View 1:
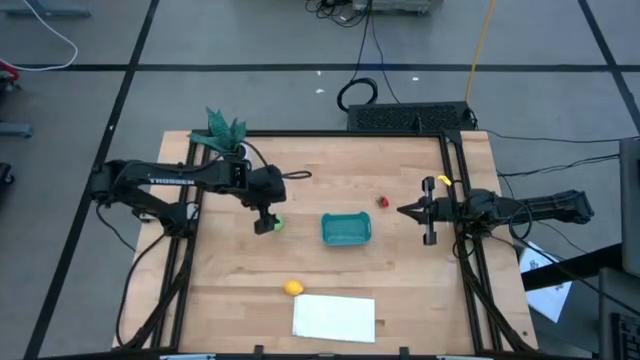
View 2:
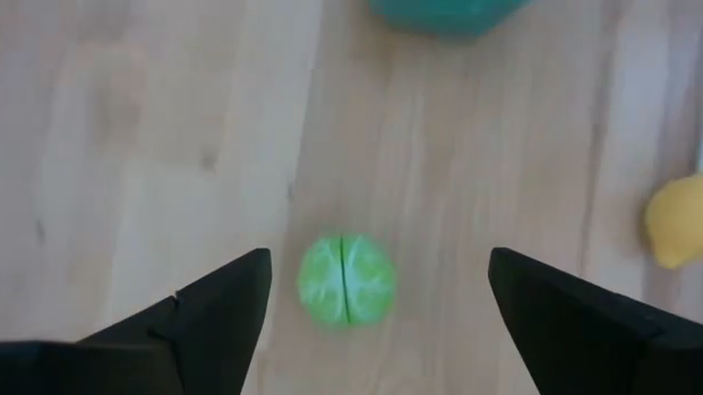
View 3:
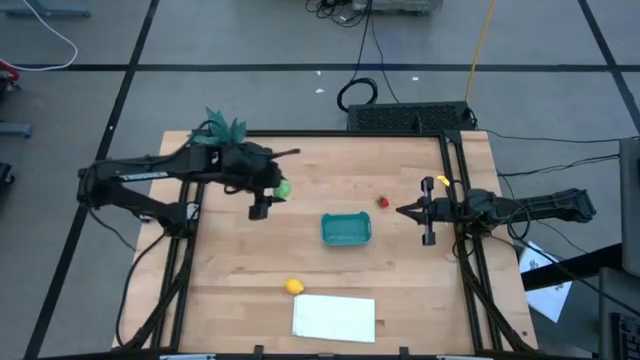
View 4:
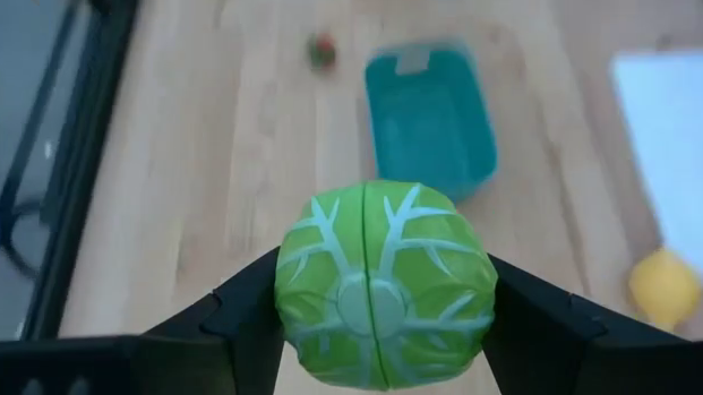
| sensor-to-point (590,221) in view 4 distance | 33 cm |
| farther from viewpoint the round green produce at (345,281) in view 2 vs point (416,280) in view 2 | point (416,280) in view 2 |
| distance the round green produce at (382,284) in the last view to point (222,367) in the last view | 3 cm |
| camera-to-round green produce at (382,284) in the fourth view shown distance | 7 cm |
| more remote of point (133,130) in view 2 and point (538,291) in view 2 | point (133,130) in view 2 |
